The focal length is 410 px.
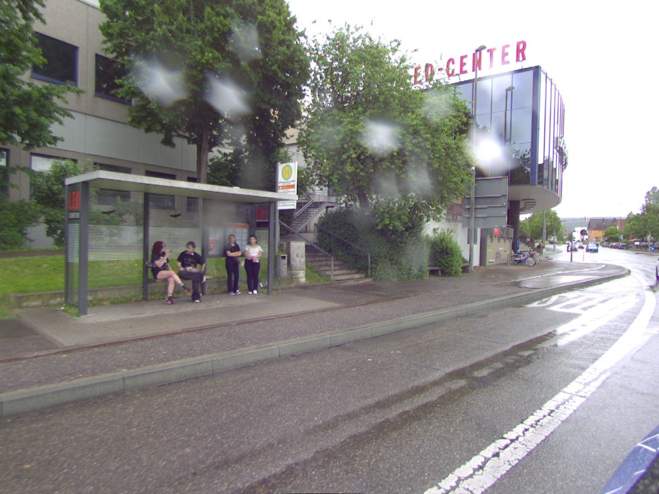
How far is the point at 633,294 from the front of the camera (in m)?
13.5

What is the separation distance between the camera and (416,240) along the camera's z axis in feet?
55.3

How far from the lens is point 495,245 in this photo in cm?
2902

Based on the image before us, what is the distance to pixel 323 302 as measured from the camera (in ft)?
32.4

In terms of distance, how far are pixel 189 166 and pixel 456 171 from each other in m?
14.5

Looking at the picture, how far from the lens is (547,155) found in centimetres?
2561

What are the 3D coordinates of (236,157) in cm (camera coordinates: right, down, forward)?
(-475, -444, 2078)

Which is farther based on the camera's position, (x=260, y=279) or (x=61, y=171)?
(x=61, y=171)

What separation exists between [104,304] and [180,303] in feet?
4.93

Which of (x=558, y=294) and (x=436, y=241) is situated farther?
(x=436, y=241)

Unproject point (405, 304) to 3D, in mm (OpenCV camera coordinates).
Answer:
(1811, 1298, 9761)

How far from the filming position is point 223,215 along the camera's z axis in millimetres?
10561

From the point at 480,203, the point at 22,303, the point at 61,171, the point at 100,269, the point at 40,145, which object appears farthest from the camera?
the point at 480,203

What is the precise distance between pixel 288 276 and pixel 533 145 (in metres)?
19.7

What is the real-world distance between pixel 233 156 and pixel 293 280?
1160cm

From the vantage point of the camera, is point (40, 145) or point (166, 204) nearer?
point (40, 145)

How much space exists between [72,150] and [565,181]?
109 ft

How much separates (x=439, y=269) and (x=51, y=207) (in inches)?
612

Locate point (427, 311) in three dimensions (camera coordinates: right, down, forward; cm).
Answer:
(204, 129, 858)

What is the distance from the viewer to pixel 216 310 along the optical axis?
8286 mm

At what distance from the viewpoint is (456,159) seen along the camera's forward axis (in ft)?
45.8

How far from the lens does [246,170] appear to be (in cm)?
2043

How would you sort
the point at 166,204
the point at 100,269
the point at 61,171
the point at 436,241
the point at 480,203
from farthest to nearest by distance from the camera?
1. the point at 480,203
2. the point at 166,204
3. the point at 436,241
4. the point at 61,171
5. the point at 100,269
